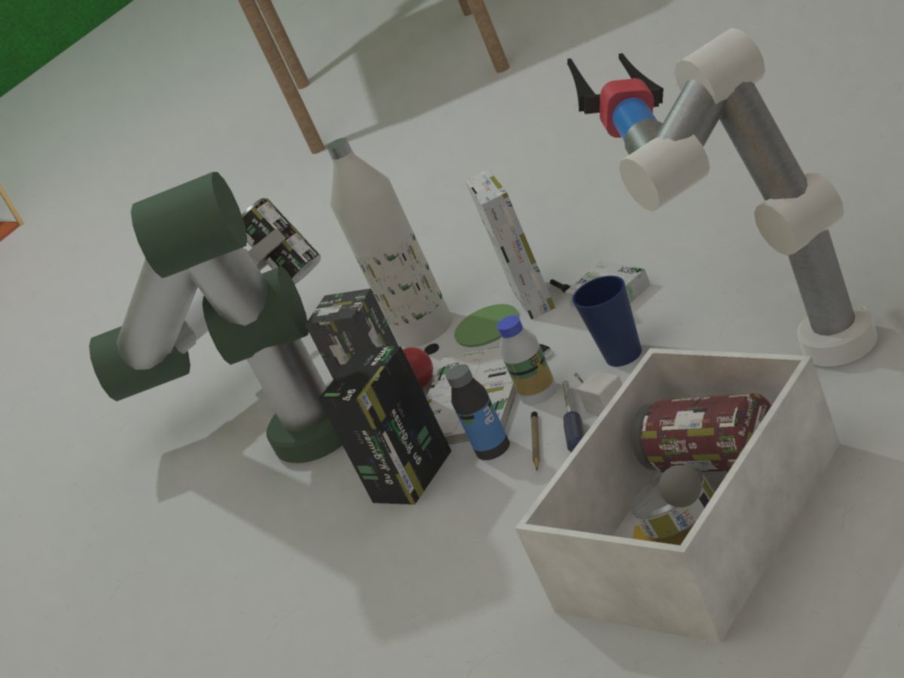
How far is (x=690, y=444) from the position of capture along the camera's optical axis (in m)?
1.678

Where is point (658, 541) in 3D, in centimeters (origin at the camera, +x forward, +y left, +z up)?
(167.5, -21.6, -21.2)

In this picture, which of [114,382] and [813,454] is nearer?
[813,454]

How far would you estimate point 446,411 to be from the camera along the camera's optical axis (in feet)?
6.741

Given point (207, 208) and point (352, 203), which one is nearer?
point (207, 208)

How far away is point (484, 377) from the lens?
2.088 metres

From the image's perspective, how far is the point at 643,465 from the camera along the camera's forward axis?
5.727ft

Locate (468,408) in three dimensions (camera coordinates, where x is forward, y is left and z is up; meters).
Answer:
(1.913, -0.019, -0.084)

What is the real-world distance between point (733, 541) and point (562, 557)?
6.76 inches

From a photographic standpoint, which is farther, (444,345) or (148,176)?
(148,176)

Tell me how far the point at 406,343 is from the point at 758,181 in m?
0.663

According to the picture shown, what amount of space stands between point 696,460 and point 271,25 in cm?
186.9

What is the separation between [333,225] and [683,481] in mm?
1239

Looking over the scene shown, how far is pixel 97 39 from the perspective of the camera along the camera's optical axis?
4298 mm

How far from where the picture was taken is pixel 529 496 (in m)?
1.859

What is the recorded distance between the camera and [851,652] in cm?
147.3

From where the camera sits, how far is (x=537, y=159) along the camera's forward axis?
261.3 cm
